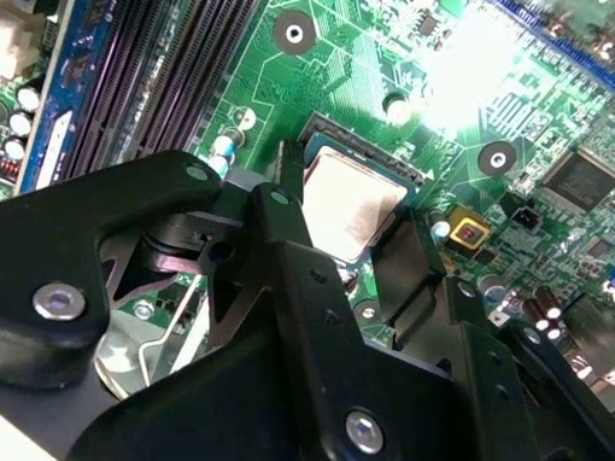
Of pixel <140, 385> and pixel <13, 163>, the camera is farther from pixel <140, 385>.
The vector from pixel <77, 301> to pixel <596, 445> has a length of 3.9 inches.
The segment joining pixel <13, 163> and pixel <140, 385> has a length of 4.3 inches.
